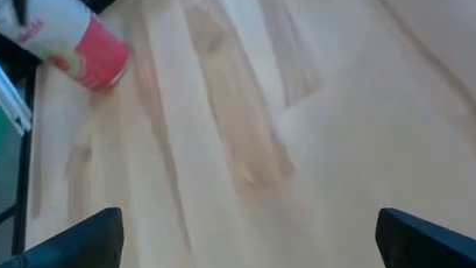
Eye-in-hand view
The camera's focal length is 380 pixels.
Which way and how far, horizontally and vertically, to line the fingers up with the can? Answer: left 6.0 inches, then up 1.7 inches
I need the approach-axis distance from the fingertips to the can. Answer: 10.1 inches
